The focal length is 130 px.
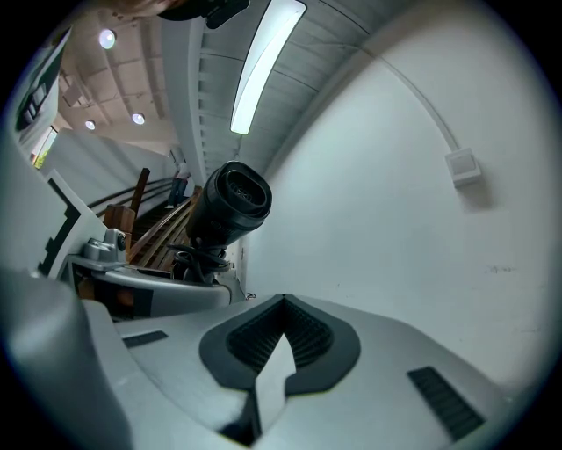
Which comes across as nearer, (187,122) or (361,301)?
(361,301)

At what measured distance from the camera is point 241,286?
316.6 cm

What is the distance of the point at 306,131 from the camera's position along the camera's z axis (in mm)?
1083

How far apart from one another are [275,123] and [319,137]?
855 mm

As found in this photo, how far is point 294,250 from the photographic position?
1.019 metres

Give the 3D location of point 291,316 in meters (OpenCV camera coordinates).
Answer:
(0.007, 0.067, 0.089)

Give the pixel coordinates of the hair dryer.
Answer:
(230, 205)

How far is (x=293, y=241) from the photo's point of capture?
1.055 meters

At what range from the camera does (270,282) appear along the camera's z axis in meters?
1.392

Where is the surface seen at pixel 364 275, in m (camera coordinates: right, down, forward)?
(0.324, 0.192, 0.462)

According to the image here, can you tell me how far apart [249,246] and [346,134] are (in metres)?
2.489

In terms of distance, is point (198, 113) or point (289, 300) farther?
point (198, 113)

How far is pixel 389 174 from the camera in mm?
405

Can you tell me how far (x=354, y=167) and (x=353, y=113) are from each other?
1.167 ft

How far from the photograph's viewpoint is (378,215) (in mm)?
446

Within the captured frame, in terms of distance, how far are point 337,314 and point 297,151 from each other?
54.63 inches

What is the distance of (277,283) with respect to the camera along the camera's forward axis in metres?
1.244

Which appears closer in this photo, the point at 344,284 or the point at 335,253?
the point at 344,284
